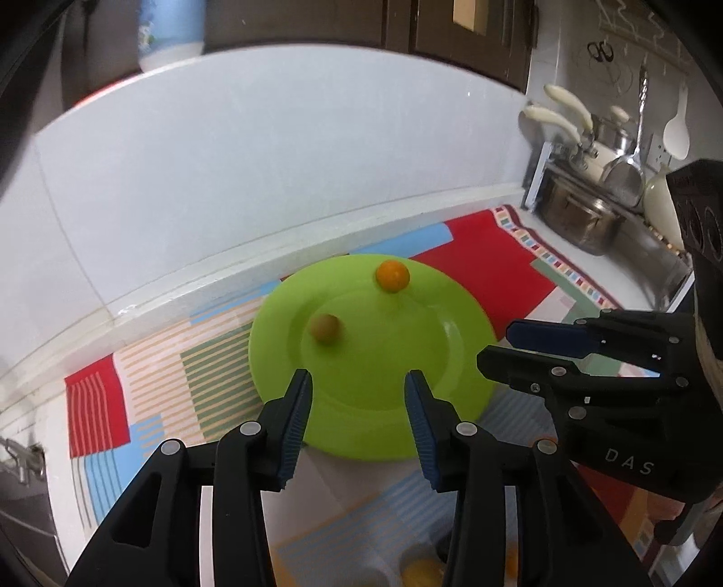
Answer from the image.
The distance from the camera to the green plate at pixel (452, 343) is 0.243 m.
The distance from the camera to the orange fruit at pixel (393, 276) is 0.277 m.
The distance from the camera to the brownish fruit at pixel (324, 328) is 0.228 m.
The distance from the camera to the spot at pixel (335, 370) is 0.224 m.
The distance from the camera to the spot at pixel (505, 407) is 0.205 m.
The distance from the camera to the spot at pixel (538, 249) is 0.388 m.
